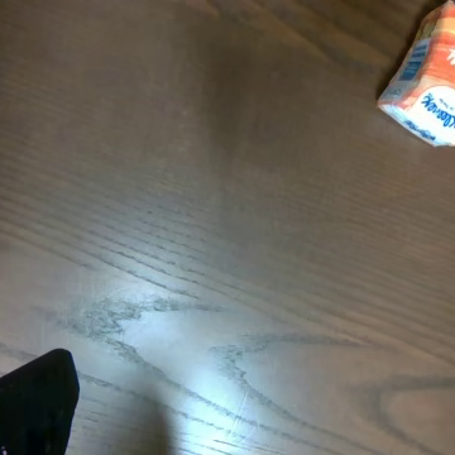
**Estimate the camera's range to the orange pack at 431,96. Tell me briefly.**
It's 9.7 inches away.

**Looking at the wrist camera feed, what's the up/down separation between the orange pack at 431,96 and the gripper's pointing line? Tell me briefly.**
I'd say 1.4 inches up.

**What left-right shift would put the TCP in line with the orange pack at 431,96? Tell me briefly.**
Just about 3.9 inches right.

